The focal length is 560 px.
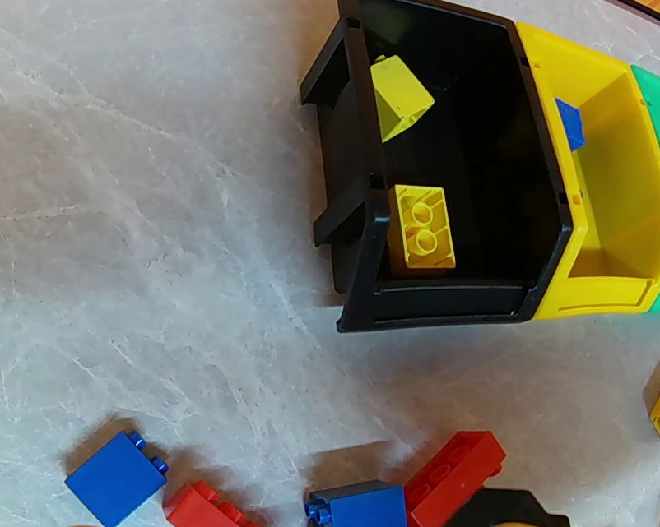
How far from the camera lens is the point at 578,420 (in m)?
0.339

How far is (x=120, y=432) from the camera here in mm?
230

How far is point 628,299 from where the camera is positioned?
0.334 metres

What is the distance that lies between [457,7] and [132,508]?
0.316 meters

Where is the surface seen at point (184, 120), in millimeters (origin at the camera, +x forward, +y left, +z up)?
(299, 81, 81)

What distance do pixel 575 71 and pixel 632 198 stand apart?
98mm

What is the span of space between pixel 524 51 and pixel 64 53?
27.6 centimetres

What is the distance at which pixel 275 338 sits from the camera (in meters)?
0.283

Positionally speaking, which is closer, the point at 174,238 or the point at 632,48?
the point at 174,238

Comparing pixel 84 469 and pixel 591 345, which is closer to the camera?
pixel 84 469

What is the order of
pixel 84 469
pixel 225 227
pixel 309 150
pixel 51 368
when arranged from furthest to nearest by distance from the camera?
pixel 309 150, pixel 225 227, pixel 51 368, pixel 84 469

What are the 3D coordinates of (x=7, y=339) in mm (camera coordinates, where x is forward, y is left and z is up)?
(235, 157, -37)

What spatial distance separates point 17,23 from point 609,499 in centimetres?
51.5

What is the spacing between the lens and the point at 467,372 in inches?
12.48

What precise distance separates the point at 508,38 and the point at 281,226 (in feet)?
0.586

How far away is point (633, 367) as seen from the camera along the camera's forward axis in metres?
0.370

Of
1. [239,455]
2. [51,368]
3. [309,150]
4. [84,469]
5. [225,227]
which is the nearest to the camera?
[84,469]

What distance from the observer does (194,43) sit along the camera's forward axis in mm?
315

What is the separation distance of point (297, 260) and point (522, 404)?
0.550 ft

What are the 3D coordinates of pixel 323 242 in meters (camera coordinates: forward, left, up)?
(0.295, 0.003, 0.011)

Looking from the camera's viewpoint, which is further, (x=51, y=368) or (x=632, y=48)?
(x=632, y=48)

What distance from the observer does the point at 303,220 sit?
307 millimetres

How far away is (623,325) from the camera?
37.7 centimetres
